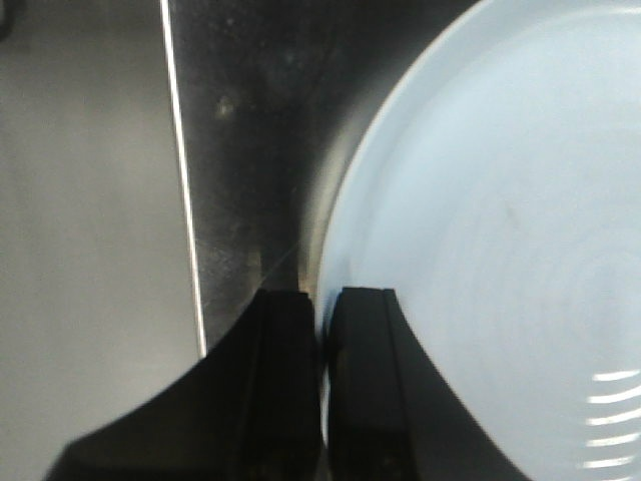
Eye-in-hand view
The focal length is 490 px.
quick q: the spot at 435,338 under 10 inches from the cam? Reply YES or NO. YES
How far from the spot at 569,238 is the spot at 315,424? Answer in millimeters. 100 millimeters
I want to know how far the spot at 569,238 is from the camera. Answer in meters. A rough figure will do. 0.14 meters
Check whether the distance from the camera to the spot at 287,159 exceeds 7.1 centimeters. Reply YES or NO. YES
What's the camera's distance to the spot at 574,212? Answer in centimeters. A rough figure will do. 14 centimeters
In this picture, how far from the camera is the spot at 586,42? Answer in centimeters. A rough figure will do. 13 centimeters
